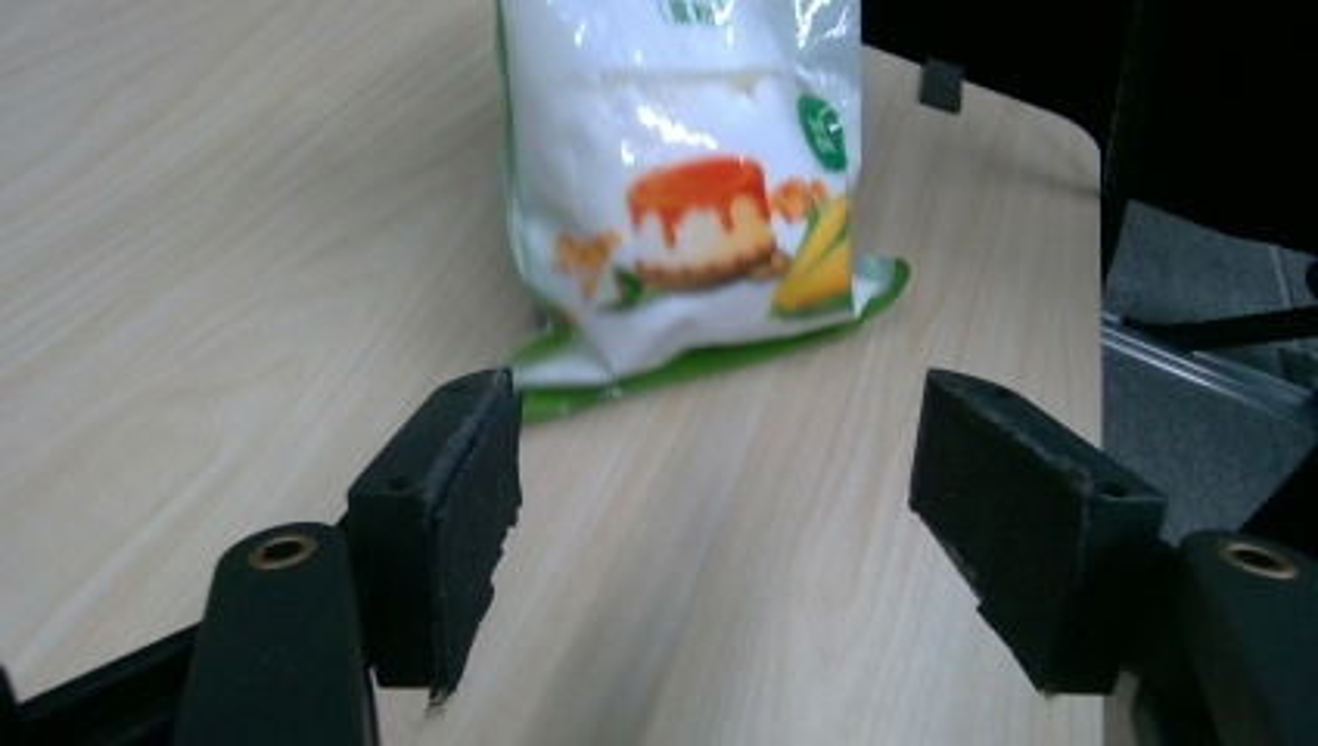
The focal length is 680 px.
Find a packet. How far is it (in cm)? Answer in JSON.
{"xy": [685, 101], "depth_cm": 17.1}
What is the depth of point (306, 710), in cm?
4.9
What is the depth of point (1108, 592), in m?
0.070
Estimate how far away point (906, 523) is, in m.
0.190
